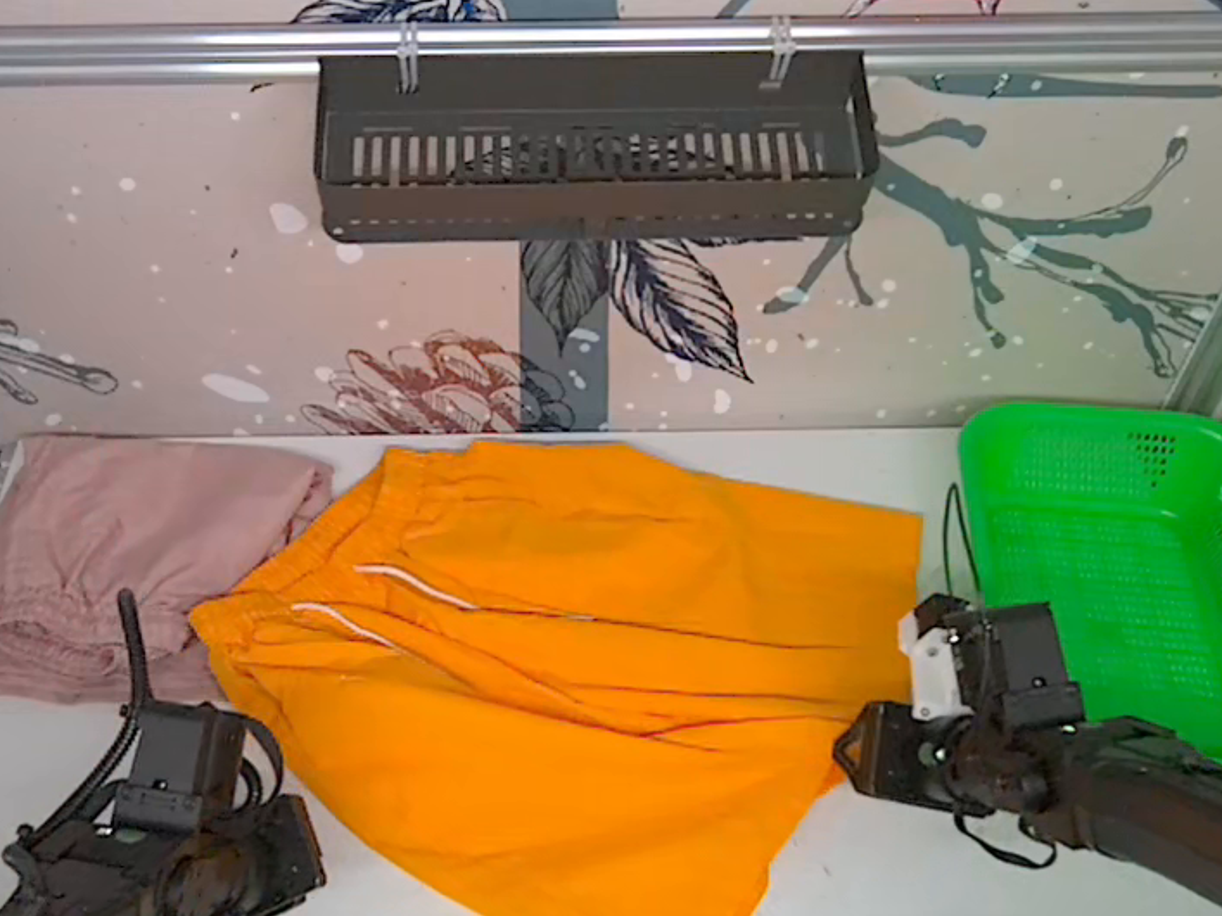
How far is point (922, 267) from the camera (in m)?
1.126
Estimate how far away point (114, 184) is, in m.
1.058
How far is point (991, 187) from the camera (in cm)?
107.1
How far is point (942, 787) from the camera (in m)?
0.815
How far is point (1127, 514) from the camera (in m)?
1.163
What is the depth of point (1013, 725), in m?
0.747
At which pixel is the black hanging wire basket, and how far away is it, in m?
(474, 147), 1.076 m
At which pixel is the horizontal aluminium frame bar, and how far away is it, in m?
(353, 52), 0.916 m
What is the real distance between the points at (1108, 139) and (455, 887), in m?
0.800
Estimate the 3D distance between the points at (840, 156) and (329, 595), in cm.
54.4
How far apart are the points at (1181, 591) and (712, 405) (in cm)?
45.2
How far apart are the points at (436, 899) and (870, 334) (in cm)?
66.5
